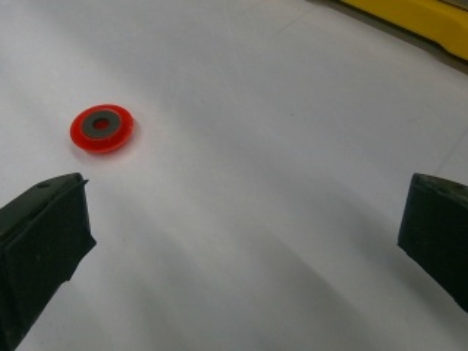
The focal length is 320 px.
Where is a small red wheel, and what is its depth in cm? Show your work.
Location: (103, 126)
Endpoints: (70, 128), (132, 128)
Span in the image = 132 - 70 = 62 px
True span ≈ 2.8 cm
Distance = focal length × true span / span in the image = 320 × 2.8 / 62 = 14.5 cm
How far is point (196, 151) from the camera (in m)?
0.149
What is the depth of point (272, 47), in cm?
19.5
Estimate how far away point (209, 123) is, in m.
0.159
